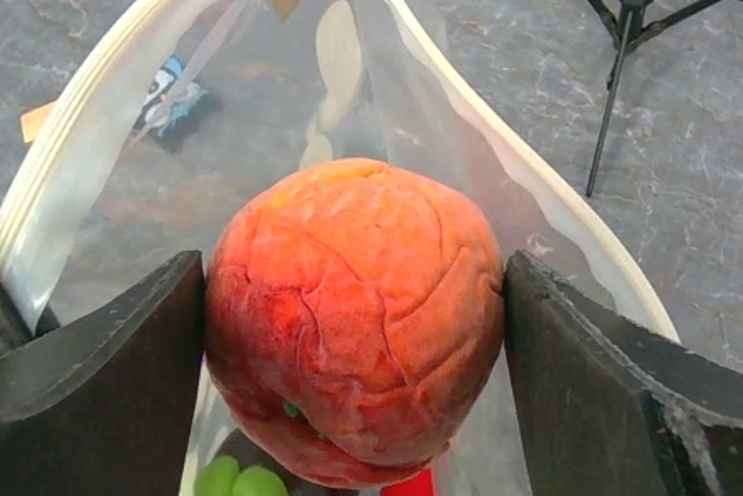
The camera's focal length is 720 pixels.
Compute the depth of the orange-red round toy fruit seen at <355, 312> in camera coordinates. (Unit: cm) Roughly 12.4 centimetres.
